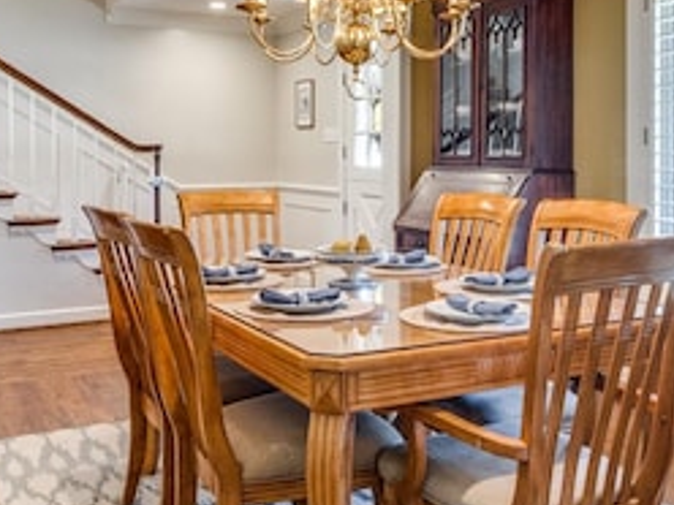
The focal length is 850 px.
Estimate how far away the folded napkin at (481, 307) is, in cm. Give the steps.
Opposite edges: (443, 302), (517, 312)
Real size: about 18.7 cm
Size in pixels = sqrt((517 - 443)^2 + (312 - 302)^2) = 75 px
Depth = focal length * real size / size in pixels = 850 * 18.7 / 75 = 211.9 cm
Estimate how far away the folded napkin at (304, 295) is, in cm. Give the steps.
Opposite edges: (256, 297), (340, 296)
Real size: about 22.1 cm
Size in pixels = sqrt((340 - 256)^2 + (297 - 296)^2) = 84 px
Depth = focal length * real size / size in pixels = 850 * 22.1 / 84 = 223.6 cm
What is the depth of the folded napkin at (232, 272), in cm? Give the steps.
Opposite edges: (203, 275), (263, 270)
Real size: about 19.6 cm
Size in pixels = sqrt((263 - 203)^2 + (275 - 270)^2) = 60 px
Depth = focal length * real size / size in pixels = 850 * 19.6 / 60 = 277.7 cm
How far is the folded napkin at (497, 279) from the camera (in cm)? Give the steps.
Opposite edges: (462, 280), (532, 276)
Real size: about 21.5 cm
Size in pixels = sqrt((532 - 462)^2 + (280 - 276)^2) = 70 px
Depth = focal length * real size / size in pixels = 850 * 21.5 / 70 = 261.1 cm
